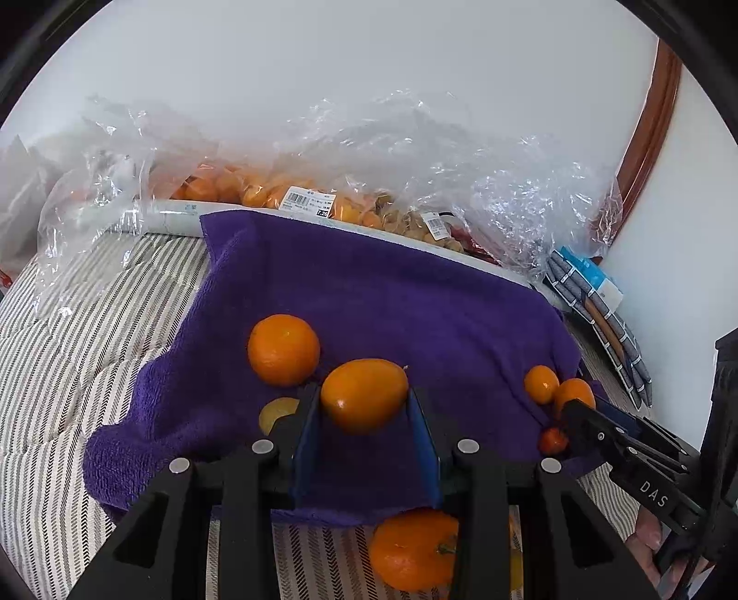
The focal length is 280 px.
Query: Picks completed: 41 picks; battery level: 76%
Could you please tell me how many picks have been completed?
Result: 41 picks have been completed.
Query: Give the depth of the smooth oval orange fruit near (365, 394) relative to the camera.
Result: About 4.2 in.
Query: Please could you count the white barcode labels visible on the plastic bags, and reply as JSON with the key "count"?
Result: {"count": 2}
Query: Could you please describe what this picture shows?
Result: A black gripper holds an orange fruit above a purple towel on a striped cloth, with more fruit scattered around and clear plastic bags behind.
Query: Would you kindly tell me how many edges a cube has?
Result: A cube has 12 edges.
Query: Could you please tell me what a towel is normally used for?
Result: A towel is normally used for drying things.
